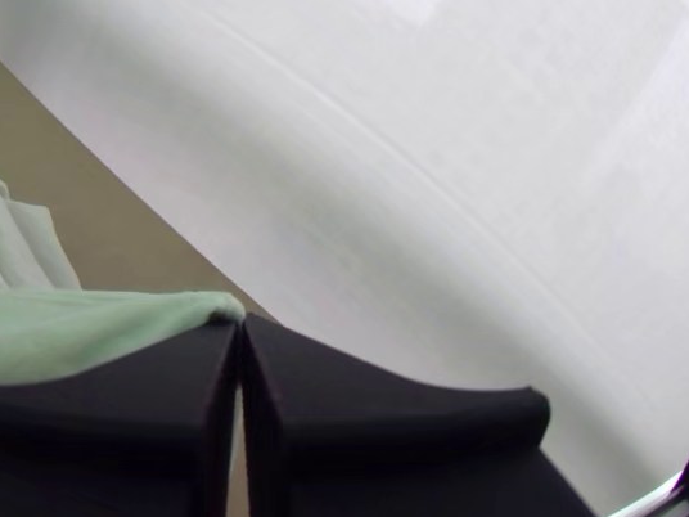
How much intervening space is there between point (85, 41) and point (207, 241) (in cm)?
31.8

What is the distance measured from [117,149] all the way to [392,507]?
22.87 inches

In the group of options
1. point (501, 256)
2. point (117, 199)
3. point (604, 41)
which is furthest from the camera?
point (501, 256)

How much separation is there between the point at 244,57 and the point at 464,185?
0.273 m

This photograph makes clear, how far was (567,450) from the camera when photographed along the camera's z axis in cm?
57.4

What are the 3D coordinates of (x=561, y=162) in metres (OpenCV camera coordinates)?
(0.232, -0.091, 0.418)

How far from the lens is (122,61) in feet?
1.506

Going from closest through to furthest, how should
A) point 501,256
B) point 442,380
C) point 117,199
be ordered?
point 117,199 < point 501,256 < point 442,380

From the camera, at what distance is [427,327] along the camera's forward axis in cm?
52.9

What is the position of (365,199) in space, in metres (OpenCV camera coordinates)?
(0.024, -0.063, 0.480)

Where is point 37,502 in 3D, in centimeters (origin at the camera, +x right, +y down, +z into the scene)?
(-2.7, 2.5, 3.0)

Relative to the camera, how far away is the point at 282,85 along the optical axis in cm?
44.3

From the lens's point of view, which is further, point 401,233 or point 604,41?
point 401,233

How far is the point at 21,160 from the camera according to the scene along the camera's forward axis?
1.199 feet

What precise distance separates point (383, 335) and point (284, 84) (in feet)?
1.041

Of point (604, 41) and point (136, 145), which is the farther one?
point (136, 145)

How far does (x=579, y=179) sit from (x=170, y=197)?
485 mm

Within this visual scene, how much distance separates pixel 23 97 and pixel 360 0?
0.433 meters

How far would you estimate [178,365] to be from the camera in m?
0.062

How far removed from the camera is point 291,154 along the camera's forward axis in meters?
0.474

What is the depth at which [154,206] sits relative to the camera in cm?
53.2

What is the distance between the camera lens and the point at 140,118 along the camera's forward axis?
0.487m
